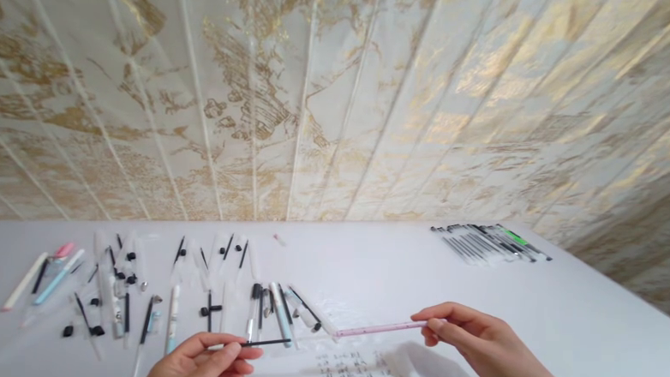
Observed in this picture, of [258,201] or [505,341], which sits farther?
[258,201]

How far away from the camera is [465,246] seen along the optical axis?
0.594m

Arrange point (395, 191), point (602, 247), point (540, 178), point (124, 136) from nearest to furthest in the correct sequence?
point (124, 136)
point (395, 191)
point (540, 178)
point (602, 247)

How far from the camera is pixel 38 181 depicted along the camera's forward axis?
14.73 inches

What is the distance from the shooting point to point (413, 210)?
2.099 ft

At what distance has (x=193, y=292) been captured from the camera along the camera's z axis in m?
0.323

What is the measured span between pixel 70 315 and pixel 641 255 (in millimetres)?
1490

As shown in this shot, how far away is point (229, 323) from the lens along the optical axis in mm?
287

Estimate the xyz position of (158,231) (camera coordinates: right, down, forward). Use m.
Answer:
(-0.318, 0.099, 0.437)

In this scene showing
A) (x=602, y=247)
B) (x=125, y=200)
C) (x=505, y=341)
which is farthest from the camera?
(x=602, y=247)

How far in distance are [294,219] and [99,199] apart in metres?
0.351

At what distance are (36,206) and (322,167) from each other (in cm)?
49.5

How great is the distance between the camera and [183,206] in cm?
46.6

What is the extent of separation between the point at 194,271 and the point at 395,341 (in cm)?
31.5

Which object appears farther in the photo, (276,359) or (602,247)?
(602,247)

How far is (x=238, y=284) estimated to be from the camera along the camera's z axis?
0.354m

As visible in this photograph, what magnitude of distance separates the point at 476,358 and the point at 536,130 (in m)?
0.497

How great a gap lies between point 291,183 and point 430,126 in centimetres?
24.4

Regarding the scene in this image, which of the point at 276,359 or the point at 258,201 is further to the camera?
the point at 258,201

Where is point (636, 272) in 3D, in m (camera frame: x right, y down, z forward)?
(0.983, 0.379, 0.971)

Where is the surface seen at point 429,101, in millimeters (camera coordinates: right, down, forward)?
(127, -153, 448)

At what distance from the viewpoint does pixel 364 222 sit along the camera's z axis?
0.621 meters

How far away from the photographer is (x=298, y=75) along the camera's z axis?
0.376 meters
